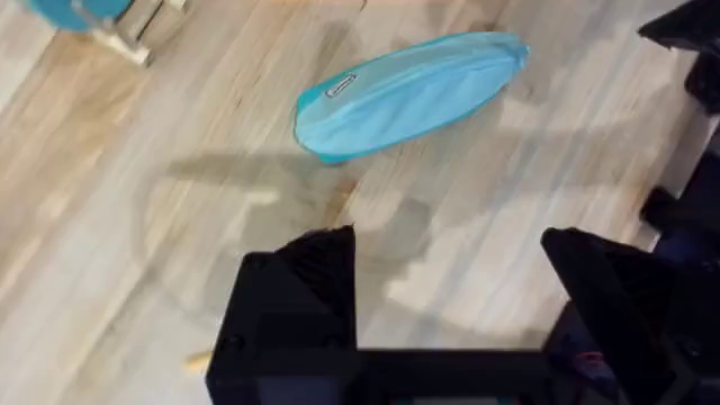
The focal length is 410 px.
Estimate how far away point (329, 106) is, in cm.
35.4
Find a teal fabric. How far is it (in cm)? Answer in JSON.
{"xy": [413, 90], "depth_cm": 35.5}
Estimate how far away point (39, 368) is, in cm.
38.6
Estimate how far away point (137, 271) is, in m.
0.400
